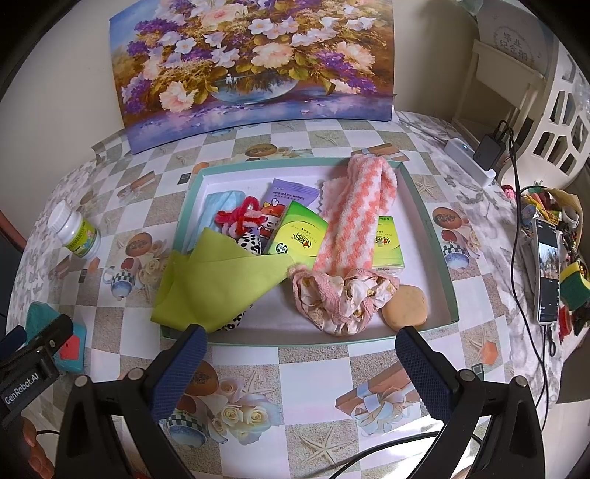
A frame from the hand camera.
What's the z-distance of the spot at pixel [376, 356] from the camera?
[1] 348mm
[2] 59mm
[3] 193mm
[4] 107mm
3
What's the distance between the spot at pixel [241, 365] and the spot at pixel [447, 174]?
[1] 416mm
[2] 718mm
1
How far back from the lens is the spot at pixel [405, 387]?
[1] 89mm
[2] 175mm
2
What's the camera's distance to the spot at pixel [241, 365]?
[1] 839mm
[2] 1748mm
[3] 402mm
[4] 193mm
4
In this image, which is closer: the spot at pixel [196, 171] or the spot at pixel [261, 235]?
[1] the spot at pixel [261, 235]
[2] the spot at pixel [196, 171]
1
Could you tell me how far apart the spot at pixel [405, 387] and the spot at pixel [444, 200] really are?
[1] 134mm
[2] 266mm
2
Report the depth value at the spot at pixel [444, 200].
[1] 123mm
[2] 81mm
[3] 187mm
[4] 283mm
4
